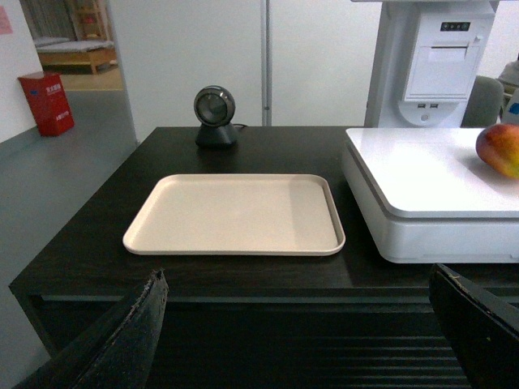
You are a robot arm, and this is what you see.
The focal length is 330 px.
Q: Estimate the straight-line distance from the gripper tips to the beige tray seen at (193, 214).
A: 16.8 in
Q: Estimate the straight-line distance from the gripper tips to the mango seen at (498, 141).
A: 17.3 in
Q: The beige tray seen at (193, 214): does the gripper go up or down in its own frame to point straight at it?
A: down
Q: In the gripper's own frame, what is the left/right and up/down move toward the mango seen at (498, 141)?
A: right by 11.4 in, down by 2.9 in
